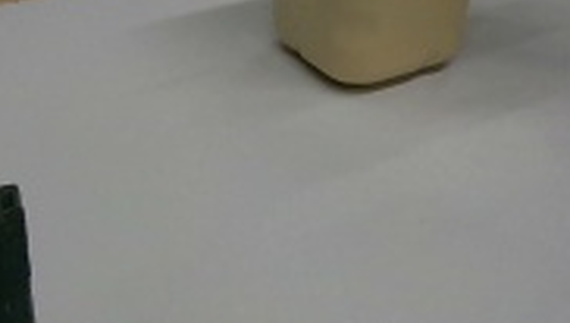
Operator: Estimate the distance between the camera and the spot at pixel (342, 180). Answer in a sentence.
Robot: I'd say 29.1cm.
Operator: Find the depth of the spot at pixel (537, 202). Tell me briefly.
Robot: 28.3cm.
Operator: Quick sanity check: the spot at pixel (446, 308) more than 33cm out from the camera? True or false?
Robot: False
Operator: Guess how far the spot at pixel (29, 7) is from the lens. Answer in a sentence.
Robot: It's roughly 41.5cm from the lens.
